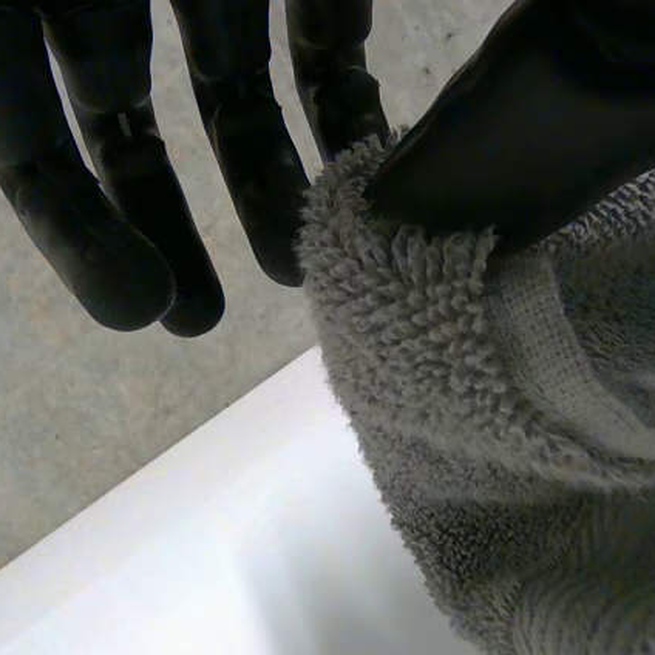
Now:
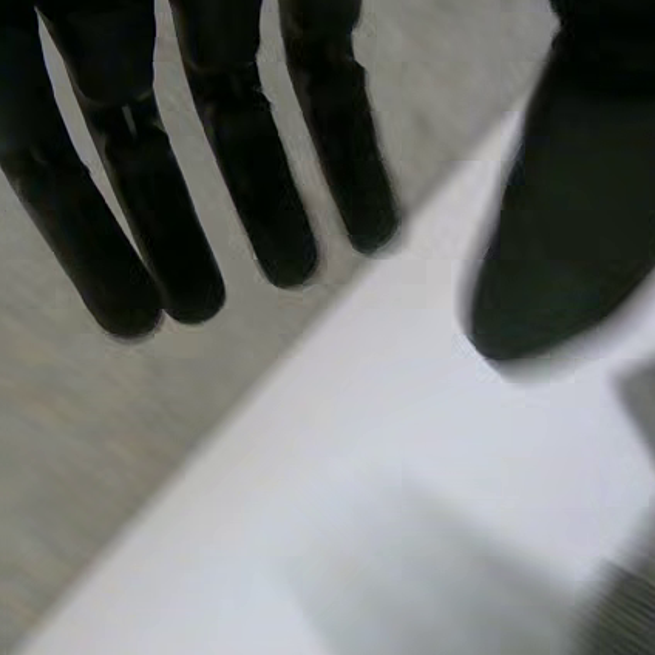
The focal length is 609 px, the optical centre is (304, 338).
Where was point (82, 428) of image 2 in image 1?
[88, 356]
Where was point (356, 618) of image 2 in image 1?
[327, 650]
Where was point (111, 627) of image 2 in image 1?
[53, 589]
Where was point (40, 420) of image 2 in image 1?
[44, 336]
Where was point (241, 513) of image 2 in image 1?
[233, 484]
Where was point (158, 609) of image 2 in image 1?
[105, 579]
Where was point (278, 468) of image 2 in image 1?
[292, 439]
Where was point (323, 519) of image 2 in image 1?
[325, 505]
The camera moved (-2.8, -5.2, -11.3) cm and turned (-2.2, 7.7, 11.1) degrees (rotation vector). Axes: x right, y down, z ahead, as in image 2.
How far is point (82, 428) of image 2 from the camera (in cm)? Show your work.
Match in image 1: (88, 356)
Lens distortion: small
Without the rotation = (88, 356) rotated by (2.2, -7.7, -11.1) degrees = (-3, 385)
Parallax in x = -3 − 82 = -85 px
Pixels from centre = -3 − 304 = -307 px
Depth = (focal length × move right − pixels from centre × move ahead) ÷ parallax = (609 × (-2.8) − (-307) × (-11.3)) ÷ (-85) = (-1705.2 − 3469.1) ÷ (-85) = -5174.3 ÷ (-85) = 60.9 cm
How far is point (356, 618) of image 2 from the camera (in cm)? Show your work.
Match in image 1: (327, 650)
Lens distortion: small
Without the rotation = (327, 650) rotated by (2.2, -7.7, -11.1) degrees = (302, 618)
Parallax in x = 302 − 356 = -54 px
Pixels from centre = 302 − 304 = -2 px
Depth = (focal length × move right − pixels from centre × move ahead) ÷ parallax = (609 × (-2.8) − (-2) × (-11.3)) ÷ (-54) = (-1705.2 − 22.6) ÷ (-54) = -1727.8 ÷ (-54) = 32.0 cm
